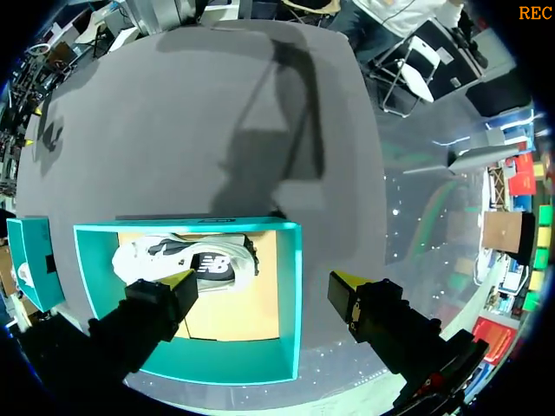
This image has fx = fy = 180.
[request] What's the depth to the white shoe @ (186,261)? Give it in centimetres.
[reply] 24 centimeters.
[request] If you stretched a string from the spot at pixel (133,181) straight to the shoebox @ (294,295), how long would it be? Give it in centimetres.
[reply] 38 centimeters.
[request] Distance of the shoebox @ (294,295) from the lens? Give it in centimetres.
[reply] 23 centimeters.
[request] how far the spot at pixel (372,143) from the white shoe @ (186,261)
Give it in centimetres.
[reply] 47 centimeters.
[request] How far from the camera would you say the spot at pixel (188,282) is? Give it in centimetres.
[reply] 9 centimeters.
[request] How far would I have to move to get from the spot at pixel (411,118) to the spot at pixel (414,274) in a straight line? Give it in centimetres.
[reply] 161 centimeters.
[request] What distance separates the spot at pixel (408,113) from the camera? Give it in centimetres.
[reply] 129 centimeters.
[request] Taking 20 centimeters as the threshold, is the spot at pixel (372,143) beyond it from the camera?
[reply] Yes.
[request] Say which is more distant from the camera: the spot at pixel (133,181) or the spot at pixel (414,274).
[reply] The spot at pixel (414,274).
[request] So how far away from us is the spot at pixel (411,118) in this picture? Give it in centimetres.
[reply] 134 centimeters.
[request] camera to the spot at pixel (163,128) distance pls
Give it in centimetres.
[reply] 32 centimeters.
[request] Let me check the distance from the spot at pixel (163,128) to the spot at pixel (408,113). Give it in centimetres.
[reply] 205 centimeters.
